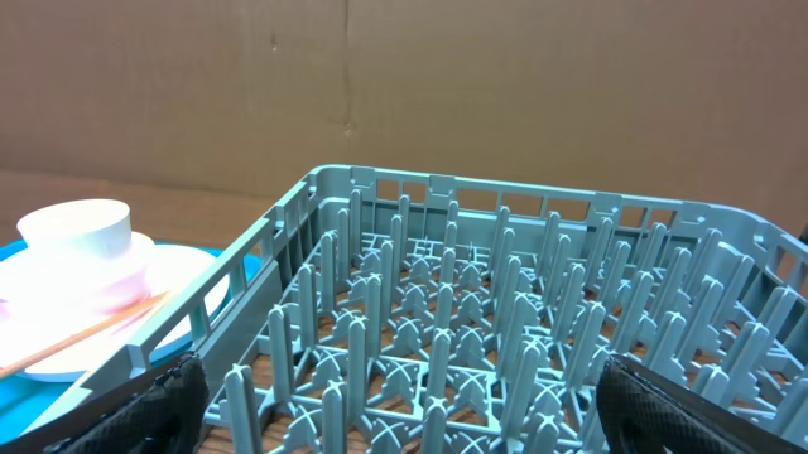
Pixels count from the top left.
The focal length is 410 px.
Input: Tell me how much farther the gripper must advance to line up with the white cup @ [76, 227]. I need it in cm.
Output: About 22.5 cm along the axis.
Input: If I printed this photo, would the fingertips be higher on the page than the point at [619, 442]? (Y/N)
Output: Y.
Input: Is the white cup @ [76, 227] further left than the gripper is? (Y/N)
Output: Y
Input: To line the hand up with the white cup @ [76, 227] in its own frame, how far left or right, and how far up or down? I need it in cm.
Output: You'd move 26.5 cm to the left and 6.7 cm down.
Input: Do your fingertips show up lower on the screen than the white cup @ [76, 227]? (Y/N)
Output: Y.
